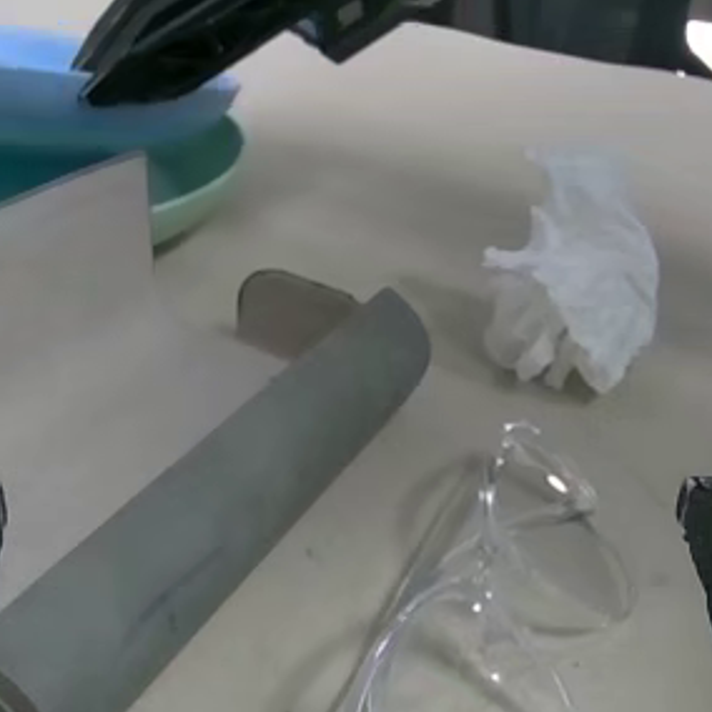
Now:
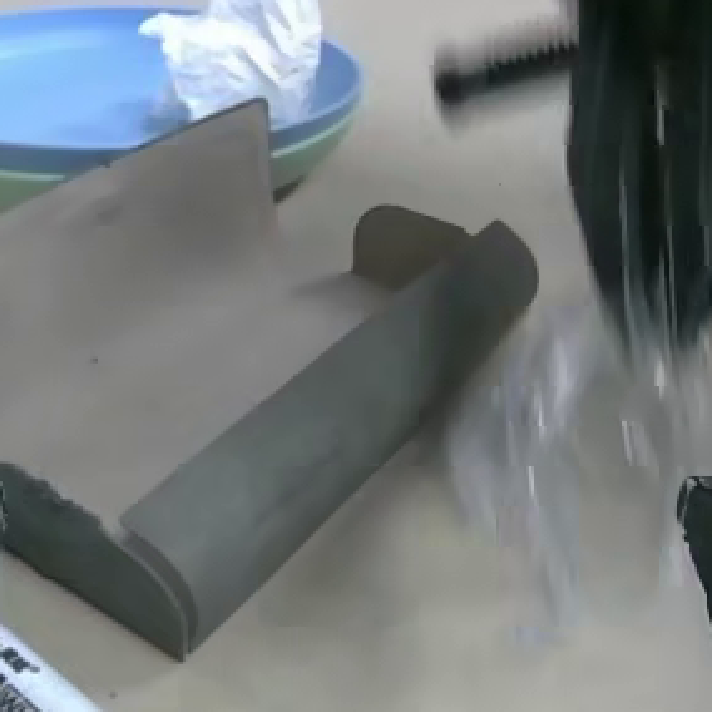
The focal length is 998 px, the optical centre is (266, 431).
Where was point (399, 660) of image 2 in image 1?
out of view
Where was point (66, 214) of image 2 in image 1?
out of view
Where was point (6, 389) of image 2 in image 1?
out of view
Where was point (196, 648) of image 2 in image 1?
out of view
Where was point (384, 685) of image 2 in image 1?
out of view
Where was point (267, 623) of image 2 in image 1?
out of view
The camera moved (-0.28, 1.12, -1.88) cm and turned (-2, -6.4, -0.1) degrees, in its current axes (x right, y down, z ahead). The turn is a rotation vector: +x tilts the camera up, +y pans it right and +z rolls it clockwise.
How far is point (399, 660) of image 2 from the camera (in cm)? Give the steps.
Same point in image 1: out of view, so can't triangulate
Depth by eye ≈ 18.2 cm
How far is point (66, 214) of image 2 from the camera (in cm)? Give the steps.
Same point in image 1: out of view, so can't triangulate
Depth by eye ≈ 22.6 cm
